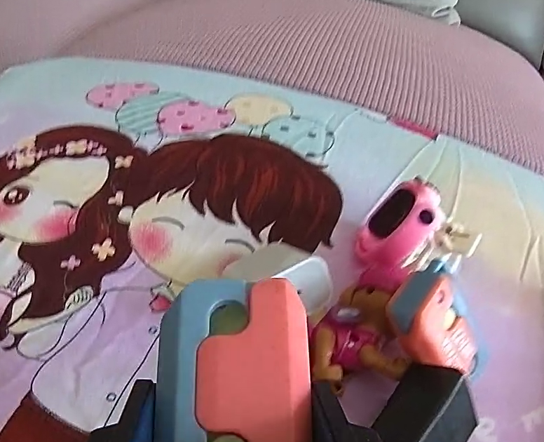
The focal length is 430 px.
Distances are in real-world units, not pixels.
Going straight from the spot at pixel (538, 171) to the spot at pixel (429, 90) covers 15.4 cm.
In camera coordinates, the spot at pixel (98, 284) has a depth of 22.7 cm.
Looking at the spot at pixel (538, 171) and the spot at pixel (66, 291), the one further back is the spot at pixel (538, 171).
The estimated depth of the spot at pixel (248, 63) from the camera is 46.9 cm.
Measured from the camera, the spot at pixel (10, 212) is 25.2 cm away.
